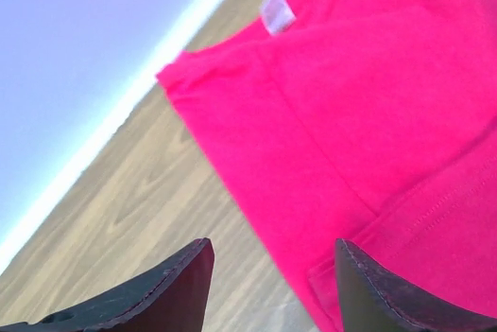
Does the red fabric near (409, 122) come before or after the image centre in a right-to-left scan? before
Moving sideways at a steady speed, the red fabric near (409, 122) would exit the picture slowest by heading which way, right or left? left
